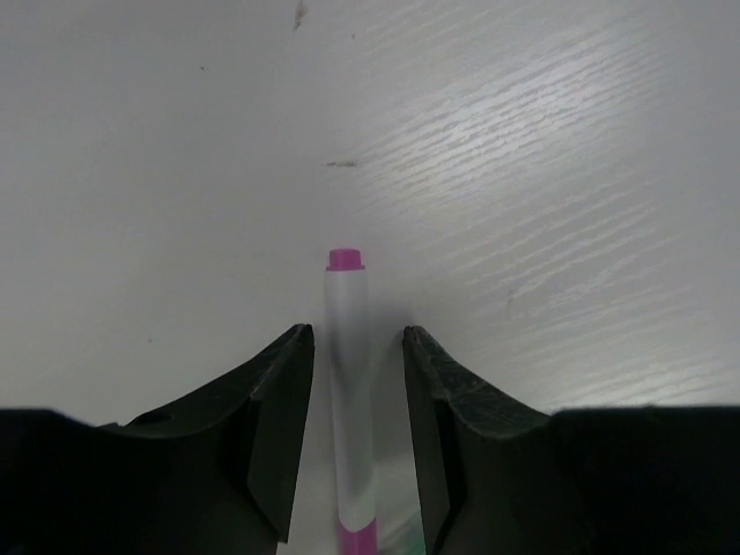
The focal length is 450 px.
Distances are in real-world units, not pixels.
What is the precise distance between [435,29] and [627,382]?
12.3 centimetres

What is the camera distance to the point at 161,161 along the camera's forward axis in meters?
0.152

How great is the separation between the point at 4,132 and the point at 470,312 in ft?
0.570

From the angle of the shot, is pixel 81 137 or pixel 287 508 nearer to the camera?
pixel 287 508

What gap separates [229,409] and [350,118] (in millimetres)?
99

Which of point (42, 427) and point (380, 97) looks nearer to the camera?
point (42, 427)

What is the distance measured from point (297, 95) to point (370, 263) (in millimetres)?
59

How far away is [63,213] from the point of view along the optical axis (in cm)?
15.8

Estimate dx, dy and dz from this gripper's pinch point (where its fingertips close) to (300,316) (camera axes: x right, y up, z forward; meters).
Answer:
(-0.018, 0.006, 0.000)

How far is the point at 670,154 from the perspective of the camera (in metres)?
0.132

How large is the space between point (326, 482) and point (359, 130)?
117 mm

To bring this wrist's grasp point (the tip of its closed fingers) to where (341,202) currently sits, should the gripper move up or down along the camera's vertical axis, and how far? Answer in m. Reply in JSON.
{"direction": "up", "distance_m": 0.042}

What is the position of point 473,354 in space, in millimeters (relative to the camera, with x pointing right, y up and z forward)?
(32, -22, 143)

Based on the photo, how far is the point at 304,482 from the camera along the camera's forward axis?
0.506 feet

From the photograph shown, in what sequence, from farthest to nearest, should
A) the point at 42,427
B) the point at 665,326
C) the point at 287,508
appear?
the point at 665,326 → the point at 287,508 → the point at 42,427

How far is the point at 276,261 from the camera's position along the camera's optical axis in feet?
0.489

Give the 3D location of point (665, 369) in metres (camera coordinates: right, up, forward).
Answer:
(0.089, -0.026, 0.137)

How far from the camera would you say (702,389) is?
0.445 feet

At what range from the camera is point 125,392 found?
0.525 ft

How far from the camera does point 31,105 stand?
157 millimetres

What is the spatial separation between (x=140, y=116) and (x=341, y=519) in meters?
0.152

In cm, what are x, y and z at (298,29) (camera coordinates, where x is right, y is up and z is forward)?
(-2.4, 8.1, 14.3)

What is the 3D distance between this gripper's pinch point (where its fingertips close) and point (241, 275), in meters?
0.043

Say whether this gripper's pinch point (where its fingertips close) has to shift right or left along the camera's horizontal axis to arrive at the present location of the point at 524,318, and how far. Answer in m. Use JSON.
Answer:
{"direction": "right", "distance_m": 0.053}

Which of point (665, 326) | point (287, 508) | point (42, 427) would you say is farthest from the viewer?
point (665, 326)

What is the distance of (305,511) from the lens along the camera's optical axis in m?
0.155

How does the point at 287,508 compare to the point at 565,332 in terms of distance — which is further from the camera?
the point at 565,332
